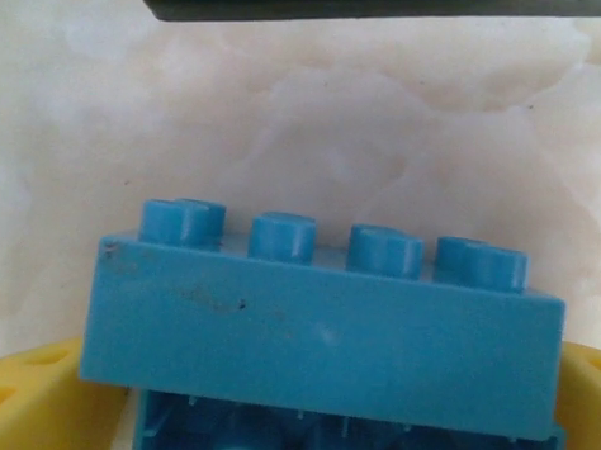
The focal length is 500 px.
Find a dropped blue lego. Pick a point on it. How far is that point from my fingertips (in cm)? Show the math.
Where the fingertips would meet: at (329, 362), depth ≈ 9.4 cm
Dropped blue lego: at (270, 318), depth ≈ 6.5 cm
Forward = object depth − fingertip depth = 6.5 − 9.4 = -2.9 cm
Right of the fingertips ≈ -0.8 cm
Down from the fingertips ≈ -1.6 cm
Distance = √(forward² + right² + down²) = √((-2.9)² + (-0.8)² + (-1.6)²) = 3.4 cm
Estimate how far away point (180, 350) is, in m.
0.07
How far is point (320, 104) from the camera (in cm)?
9.8
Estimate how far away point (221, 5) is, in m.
0.07
